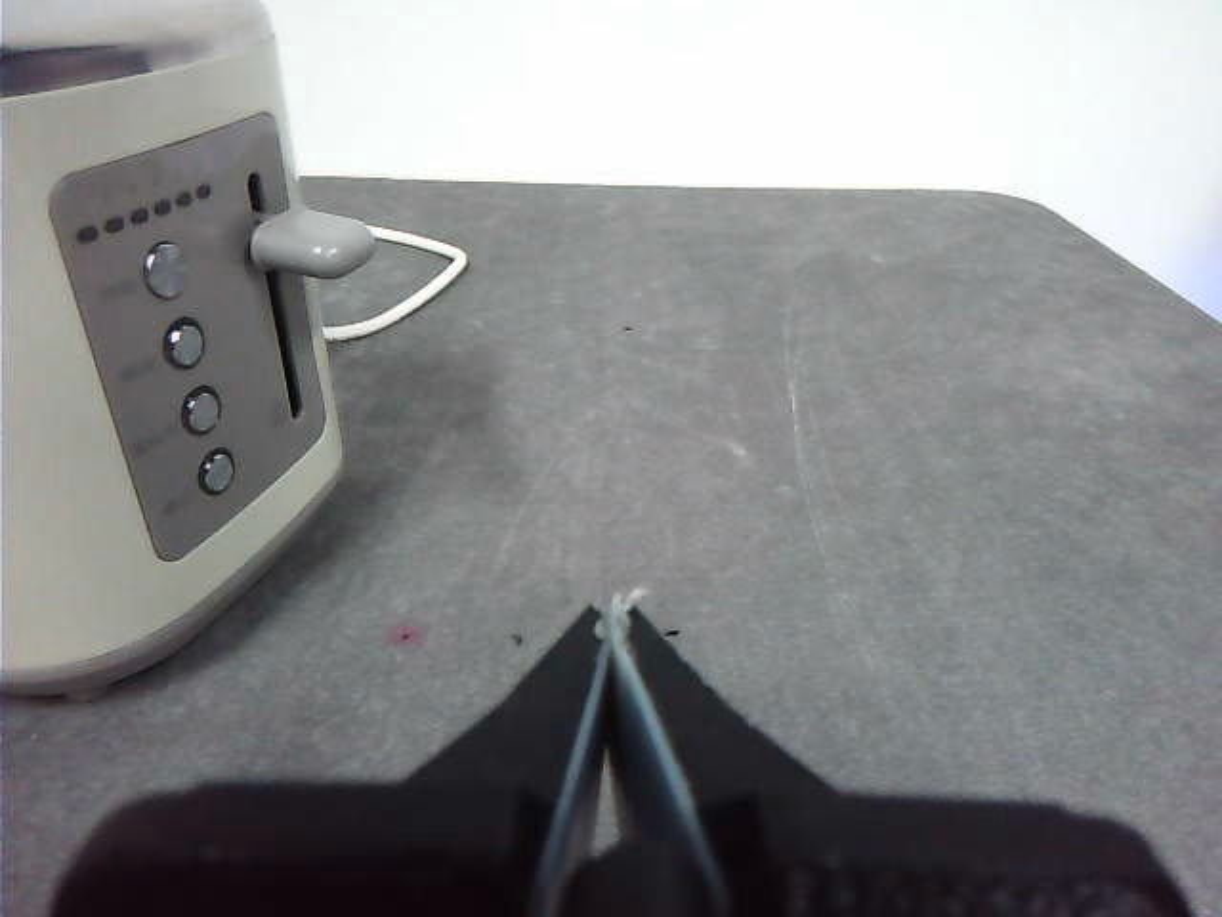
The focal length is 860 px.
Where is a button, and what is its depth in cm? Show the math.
Location: (167, 272)
Endpoints: (165, 243), (165, 298)
Apparent size = 298 - 243 = 55 px
Actual size ≈ 1.4 cm
Depth = focal length · actual size / apparent size = 860 · 1.4 / 55 = 21.9 cm
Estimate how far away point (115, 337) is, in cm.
21.1
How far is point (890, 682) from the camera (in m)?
0.28
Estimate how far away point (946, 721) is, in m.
0.27
